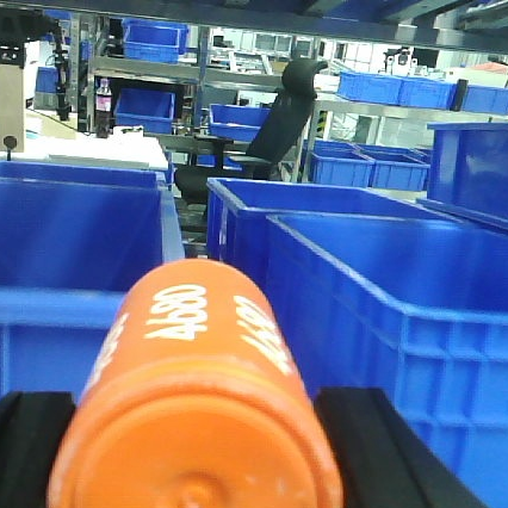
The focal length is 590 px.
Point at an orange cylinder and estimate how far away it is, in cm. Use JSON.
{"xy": [196, 465], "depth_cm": 8.4}
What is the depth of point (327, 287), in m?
0.52
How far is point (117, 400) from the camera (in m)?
0.09
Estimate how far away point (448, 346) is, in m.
0.38
